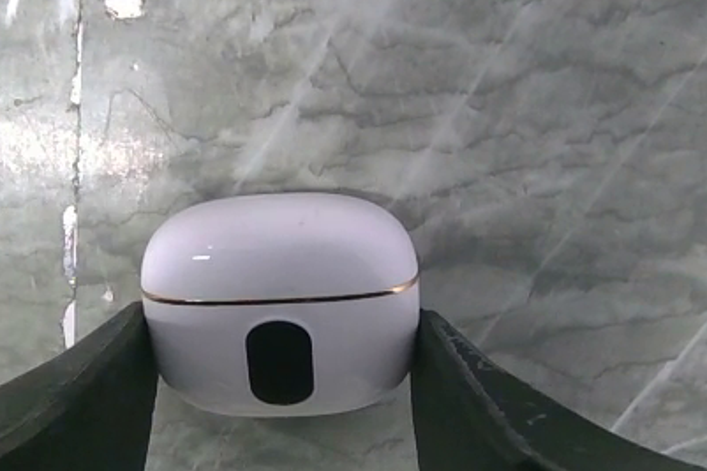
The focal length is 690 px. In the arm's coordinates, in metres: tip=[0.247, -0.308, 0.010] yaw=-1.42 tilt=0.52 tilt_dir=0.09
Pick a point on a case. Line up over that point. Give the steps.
Case: at (277, 251)
Where the gripper would land: (289, 321)
Offset right in the picture ≈ -0.003 m
Offset up in the picture ≈ 0.023 m
Picture right, in the arm's axes = (cos(yaw), sin(yaw)) = (cos(-1.42), sin(-1.42)) = (0.150, -0.989)
Picture up, in the arm's axes = (-sin(yaw), cos(yaw)) = (0.989, 0.150)
Move = offset right · picture right + offset up · picture up = -0.003 · (0.150, -0.989) + 0.023 · (0.989, 0.150) = (0.022, 0.006) m
Target = tip + move = (0.247, -0.308) + (0.022, 0.006) = (0.269, -0.302) m
Length of the move = √(0.022² + 0.006²) = 0.023 m
Lined up before the move (within 0.02 m)? 0.023 ≥ 0.02, so no
